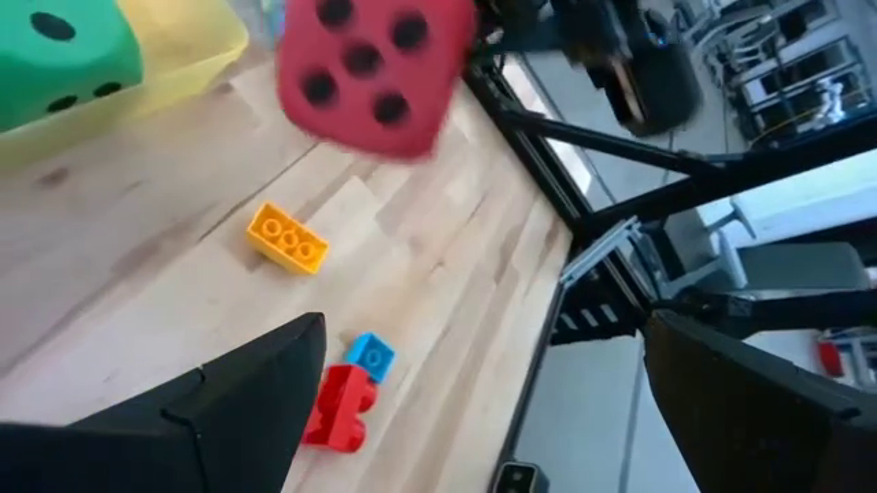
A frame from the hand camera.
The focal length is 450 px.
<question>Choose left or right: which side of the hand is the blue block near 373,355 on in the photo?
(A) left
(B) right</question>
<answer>A</answer>
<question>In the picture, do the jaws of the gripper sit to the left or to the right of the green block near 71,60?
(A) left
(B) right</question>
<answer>B</answer>
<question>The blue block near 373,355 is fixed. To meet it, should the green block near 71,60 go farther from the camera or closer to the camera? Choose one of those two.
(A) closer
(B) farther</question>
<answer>B</answer>
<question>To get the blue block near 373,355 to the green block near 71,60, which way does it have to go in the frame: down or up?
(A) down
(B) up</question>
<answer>B</answer>
